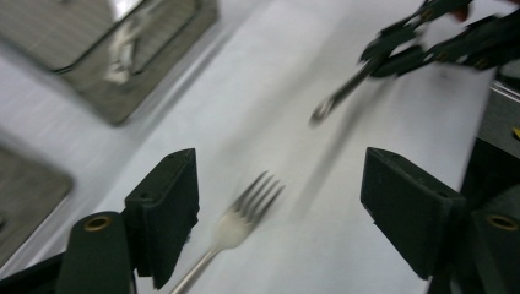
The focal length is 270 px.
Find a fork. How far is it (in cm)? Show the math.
Location: (240, 218)
Edge pixels: (215, 230), (235, 246)
Span in pixels = sqrt((235 - 215)^2 + (246 - 230)^2) = 26 px
Physical span ≈ 1.9 cm
Depth = focal length * physical span / span in pixels = 270 * 1.9 / 26 = 19.7 cm
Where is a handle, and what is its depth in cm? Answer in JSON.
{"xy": [191, 276], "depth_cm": 18.3}
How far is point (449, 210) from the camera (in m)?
0.064
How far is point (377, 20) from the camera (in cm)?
27.9
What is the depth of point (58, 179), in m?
0.177
